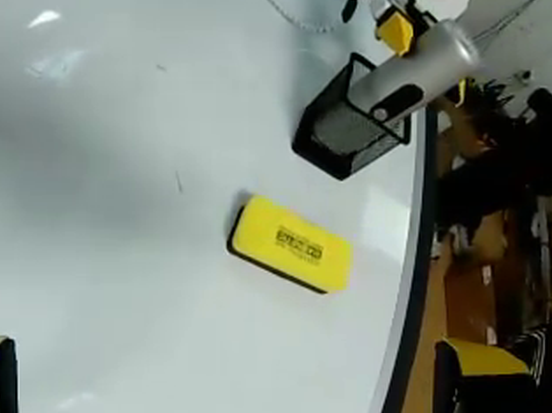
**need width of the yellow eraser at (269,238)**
Just about 50 millimetres.

